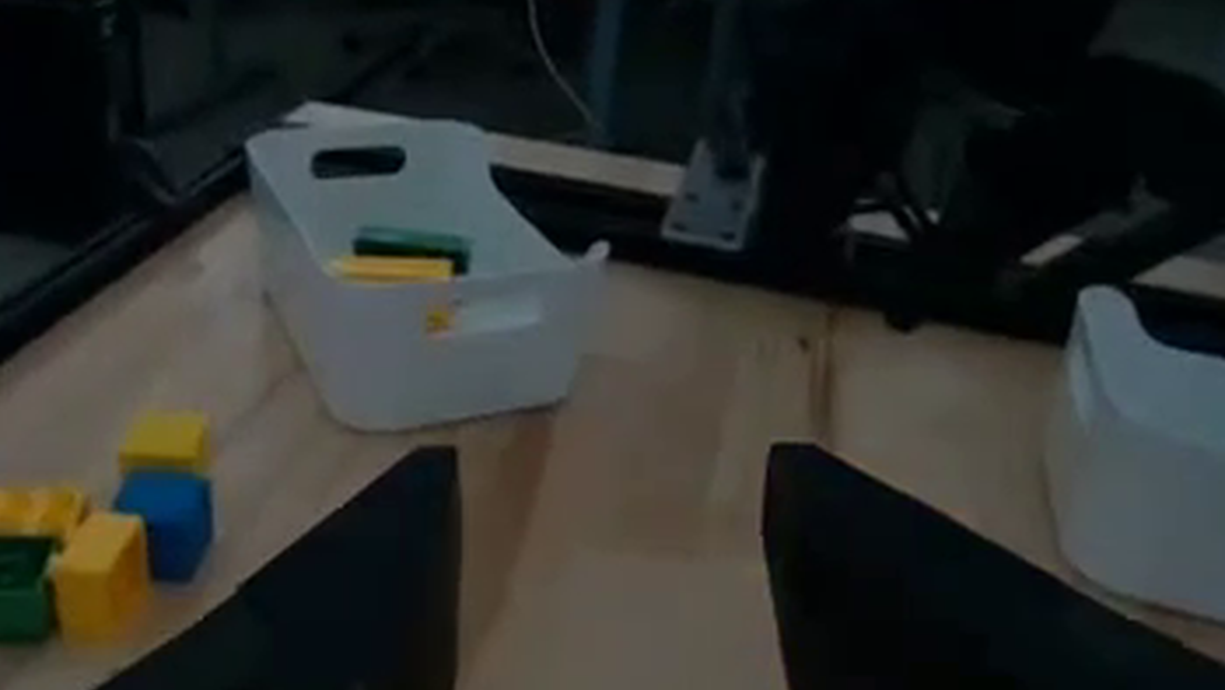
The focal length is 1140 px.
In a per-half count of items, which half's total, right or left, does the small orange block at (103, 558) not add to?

right

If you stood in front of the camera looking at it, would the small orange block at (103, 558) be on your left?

no

